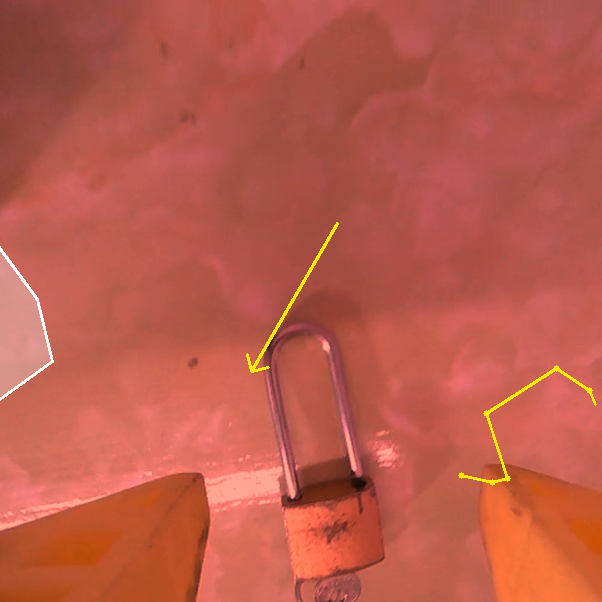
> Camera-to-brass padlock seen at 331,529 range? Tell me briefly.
Around 150 millimetres.
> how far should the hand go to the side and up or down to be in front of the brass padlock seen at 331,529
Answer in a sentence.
Shift it 3 millimetres left and 55 millimetres down.
